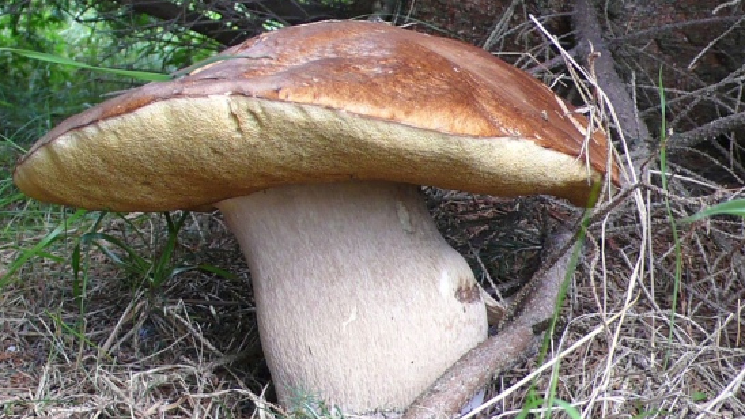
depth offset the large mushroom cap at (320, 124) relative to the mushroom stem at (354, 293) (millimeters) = -80
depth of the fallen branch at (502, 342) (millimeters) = 545
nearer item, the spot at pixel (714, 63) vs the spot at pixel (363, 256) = spot at pixel (363, 256)
